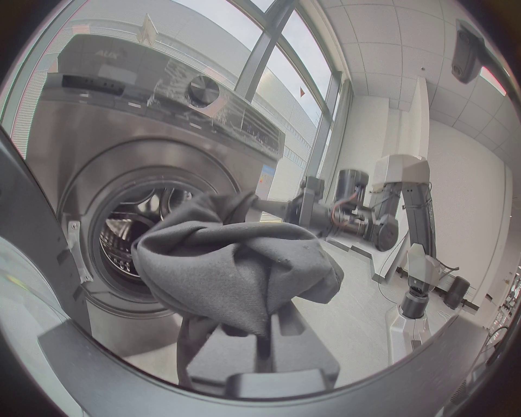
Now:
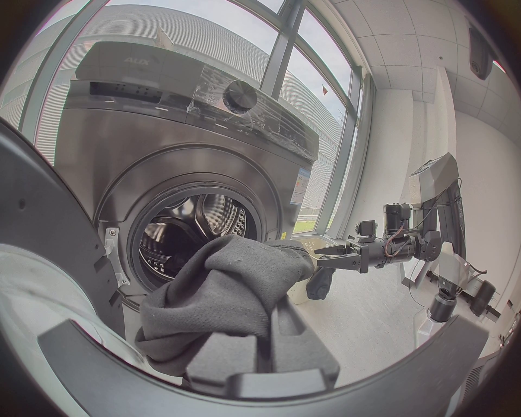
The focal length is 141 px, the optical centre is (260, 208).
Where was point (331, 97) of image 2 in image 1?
[308, 99]
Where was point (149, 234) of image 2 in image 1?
[115, 231]
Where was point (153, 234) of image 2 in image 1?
[120, 231]
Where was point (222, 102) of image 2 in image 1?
[183, 96]
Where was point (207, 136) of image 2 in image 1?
[166, 130]
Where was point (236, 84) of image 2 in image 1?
[199, 79]
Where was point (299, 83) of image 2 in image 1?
[278, 83]
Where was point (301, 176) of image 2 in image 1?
[265, 173]
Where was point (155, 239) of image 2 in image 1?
[122, 237]
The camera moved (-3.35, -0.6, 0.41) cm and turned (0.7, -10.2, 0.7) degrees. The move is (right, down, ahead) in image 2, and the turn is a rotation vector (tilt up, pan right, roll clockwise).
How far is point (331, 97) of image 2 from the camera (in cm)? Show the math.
In image 1: (308, 99)
Lens distortion: too large to triangulate
Depth by eye ≈ 136.6 cm
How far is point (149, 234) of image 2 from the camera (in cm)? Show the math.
In image 1: (115, 231)
Lens distortion: too large to triangulate
Depth by eye ≈ 46.0 cm
